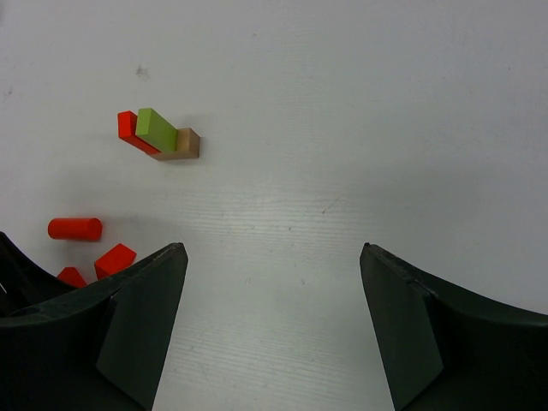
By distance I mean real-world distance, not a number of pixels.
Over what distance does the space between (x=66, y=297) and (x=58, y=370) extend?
2.8 centimetres

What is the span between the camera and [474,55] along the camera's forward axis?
0.314 metres

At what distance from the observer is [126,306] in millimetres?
92

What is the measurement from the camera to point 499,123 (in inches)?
11.76

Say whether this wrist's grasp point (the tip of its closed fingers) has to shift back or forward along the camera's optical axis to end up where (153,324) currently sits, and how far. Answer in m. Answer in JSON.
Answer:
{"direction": "back", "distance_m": 0.037}

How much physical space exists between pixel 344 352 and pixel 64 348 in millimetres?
271

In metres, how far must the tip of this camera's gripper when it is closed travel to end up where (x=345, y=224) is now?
0.178

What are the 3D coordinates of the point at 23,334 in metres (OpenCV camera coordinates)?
(-0.041, 0.022, 0.056)

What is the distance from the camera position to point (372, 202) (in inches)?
12.25

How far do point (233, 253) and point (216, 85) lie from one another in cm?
18.5

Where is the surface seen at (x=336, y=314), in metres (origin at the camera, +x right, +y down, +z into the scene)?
(0.059, 0.099, 0.301)

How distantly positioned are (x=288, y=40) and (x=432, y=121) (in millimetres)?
171

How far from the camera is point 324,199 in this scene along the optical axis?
32.2 cm

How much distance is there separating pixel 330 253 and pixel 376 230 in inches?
1.82

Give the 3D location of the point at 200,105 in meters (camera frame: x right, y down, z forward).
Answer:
(-0.077, -0.108, 0.369)

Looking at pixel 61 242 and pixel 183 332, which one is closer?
pixel 183 332

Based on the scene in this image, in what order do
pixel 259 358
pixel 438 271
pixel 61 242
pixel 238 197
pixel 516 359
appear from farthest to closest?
pixel 61 242
pixel 238 197
pixel 259 358
pixel 438 271
pixel 516 359

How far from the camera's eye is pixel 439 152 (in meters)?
0.306

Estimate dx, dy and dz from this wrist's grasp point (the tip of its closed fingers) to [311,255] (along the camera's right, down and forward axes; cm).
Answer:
(3.7, 2.7, 16.6)

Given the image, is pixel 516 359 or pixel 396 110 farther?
pixel 396 110

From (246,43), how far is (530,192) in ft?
1.023

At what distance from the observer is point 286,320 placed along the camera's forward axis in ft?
1.016

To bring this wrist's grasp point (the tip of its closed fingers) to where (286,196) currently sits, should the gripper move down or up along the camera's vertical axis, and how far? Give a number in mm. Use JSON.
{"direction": "up", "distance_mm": 28}

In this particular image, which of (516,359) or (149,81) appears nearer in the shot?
(516,359)

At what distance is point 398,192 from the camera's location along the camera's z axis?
1.009ft

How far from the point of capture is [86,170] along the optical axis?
38.8 centimetres

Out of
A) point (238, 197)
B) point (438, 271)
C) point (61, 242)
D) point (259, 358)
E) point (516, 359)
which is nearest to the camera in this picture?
point (516, 359)
